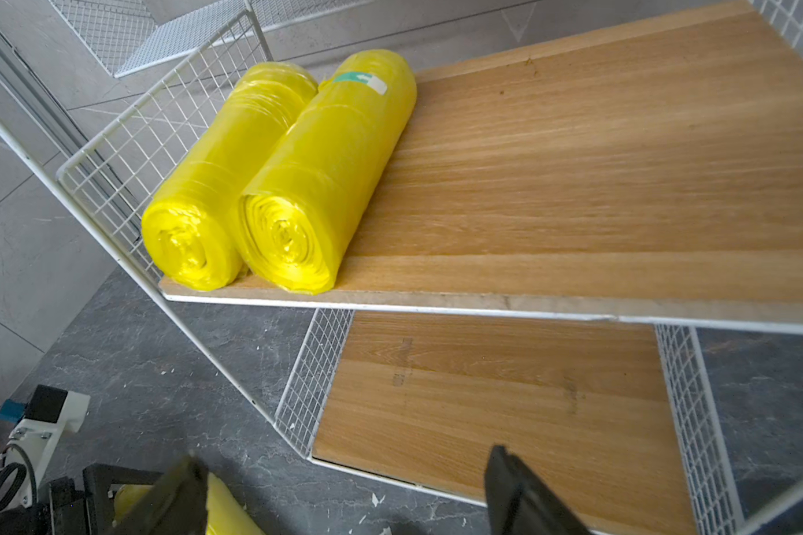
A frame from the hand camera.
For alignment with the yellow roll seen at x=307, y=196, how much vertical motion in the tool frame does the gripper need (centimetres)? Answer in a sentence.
The gripper-frame vertical offset from the gripper line to the yellow roll seen at x=307, y=196 comes out to 4.0 centimeters up.
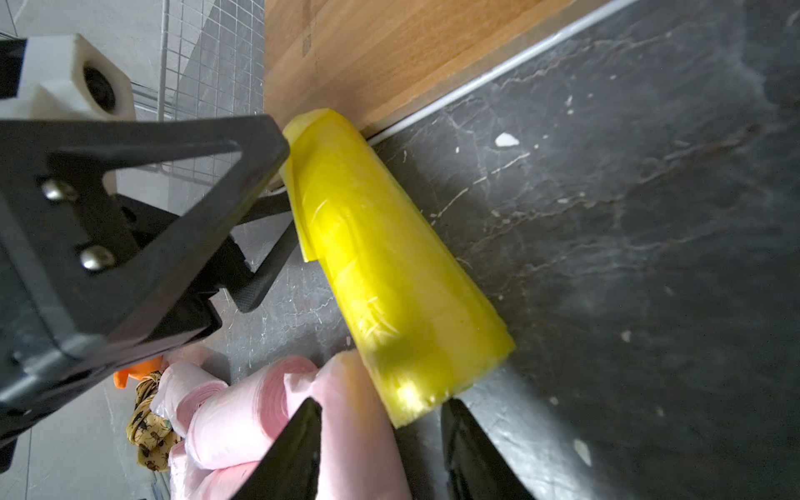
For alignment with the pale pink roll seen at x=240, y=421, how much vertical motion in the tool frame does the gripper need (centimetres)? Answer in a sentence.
The gripper-frame vertical offset from the gripper line to the pale pink roll seen at x=240, y=421 comes out to 7.2 centimeters down.
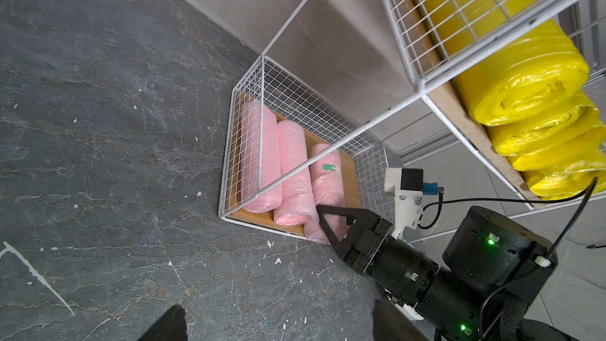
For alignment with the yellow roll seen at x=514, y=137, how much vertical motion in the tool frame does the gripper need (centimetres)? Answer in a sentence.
The gripper-frame vertical offset from the gripper line to the yellow roll seen at x=514, y=137 comes out to 3.3 centimeters up.
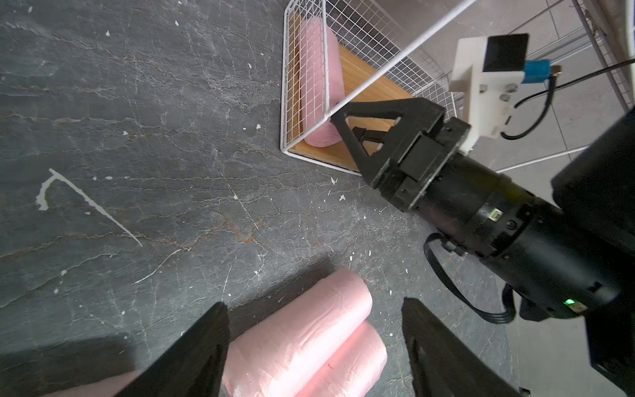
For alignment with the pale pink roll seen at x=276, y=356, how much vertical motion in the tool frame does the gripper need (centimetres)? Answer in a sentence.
The gripper-frame vertical offset from the gripper line to the pale pink roll seen at x=276, y=356 comes out to 8.1 centimeters down.
